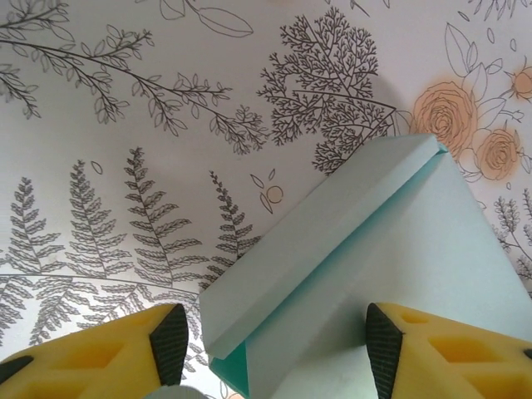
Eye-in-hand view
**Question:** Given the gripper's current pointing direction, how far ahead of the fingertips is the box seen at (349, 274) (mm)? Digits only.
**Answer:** 9

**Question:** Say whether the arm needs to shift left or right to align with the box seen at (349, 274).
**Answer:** right

